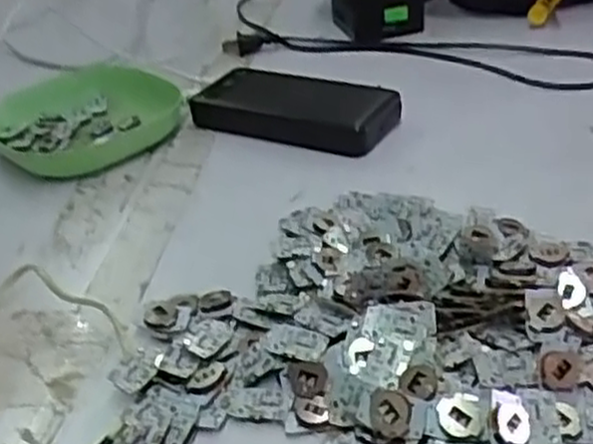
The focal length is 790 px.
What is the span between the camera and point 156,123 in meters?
0.621

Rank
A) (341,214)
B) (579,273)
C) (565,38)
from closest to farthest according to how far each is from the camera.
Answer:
(579,273), (341,214), (565,38)

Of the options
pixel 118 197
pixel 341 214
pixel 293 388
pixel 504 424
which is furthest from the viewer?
pixel 118 197

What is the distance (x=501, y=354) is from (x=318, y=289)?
114 mm

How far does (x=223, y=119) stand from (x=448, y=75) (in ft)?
0.678

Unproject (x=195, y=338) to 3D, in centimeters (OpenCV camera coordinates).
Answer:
(-5.1, 5.9, 40.2)

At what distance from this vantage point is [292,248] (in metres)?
0.455

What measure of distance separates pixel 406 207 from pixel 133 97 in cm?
30.3

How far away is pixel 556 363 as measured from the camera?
1.191 ft

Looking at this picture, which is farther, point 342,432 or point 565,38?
point 565,38

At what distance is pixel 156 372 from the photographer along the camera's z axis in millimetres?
389

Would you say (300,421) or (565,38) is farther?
(565,38)

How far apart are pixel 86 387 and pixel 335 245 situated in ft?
0.509

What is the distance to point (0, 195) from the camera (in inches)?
22.67

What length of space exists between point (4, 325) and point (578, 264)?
324mm

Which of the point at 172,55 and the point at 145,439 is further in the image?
the point at 172,55

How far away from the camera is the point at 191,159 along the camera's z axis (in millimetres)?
595

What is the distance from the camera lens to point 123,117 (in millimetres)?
669

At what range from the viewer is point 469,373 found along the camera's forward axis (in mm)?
362

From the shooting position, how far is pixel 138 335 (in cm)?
42.4

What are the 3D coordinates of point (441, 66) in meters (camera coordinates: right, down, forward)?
(0.129, -0.139, 0.705)

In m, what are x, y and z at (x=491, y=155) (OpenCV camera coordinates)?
(0.148, -0.050, 0.599)

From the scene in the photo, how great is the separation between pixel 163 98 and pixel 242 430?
357 mm
